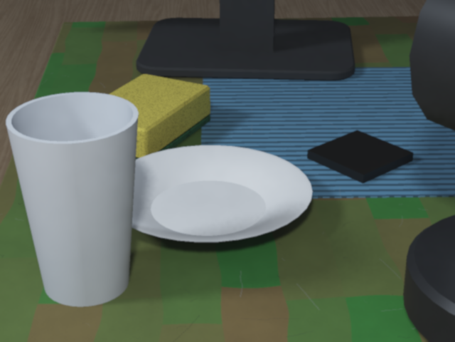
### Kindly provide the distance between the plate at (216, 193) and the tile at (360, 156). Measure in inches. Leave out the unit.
5.0

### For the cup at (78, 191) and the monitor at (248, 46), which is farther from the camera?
monitor

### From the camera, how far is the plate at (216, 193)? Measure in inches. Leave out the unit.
27.0

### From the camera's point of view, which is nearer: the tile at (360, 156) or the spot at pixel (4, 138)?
tile at (360, 156)

